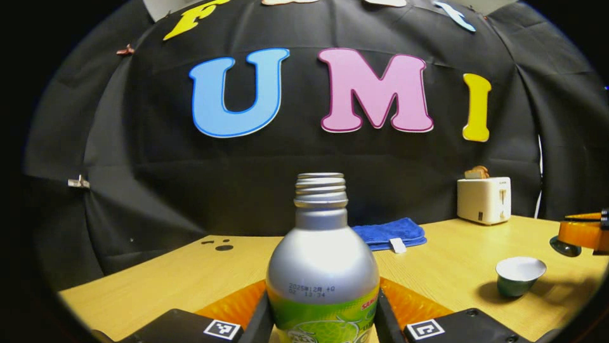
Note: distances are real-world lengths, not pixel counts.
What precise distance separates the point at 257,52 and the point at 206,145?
1.188 feet

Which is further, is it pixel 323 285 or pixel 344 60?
pixel 344 60

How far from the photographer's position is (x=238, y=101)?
1.776 feet

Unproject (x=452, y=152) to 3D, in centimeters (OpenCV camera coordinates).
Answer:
(50.7, -8.4, 56.3)

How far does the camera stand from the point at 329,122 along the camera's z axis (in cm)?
54.8

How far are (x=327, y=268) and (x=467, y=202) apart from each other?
0.739m

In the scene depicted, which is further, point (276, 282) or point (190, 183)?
point (190, 183)

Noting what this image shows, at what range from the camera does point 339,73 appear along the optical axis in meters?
0.523

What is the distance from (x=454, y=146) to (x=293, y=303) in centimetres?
73.2

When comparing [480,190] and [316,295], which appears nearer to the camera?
[316,295]

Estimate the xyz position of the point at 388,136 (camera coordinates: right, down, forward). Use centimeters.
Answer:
(24.7, -12.0, 55.8)

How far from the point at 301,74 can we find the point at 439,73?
47.3 cm

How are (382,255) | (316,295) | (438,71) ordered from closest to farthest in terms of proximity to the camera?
(316,295) → (382,255) → (438,71)

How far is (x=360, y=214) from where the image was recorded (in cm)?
59.8

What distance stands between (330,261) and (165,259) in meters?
0.550

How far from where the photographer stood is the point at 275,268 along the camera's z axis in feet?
0.294

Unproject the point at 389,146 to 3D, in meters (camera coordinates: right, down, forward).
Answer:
(0.251, -0.088, 0.563)

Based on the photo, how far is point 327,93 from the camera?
536 millimetres

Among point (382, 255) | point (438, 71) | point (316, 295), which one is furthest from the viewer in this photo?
point (438, 71)

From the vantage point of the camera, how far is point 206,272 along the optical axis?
1.139ft

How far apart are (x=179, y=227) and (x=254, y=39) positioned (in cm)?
75.2

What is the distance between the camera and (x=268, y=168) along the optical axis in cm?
57.8

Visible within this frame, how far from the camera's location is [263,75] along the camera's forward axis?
20.84 inches
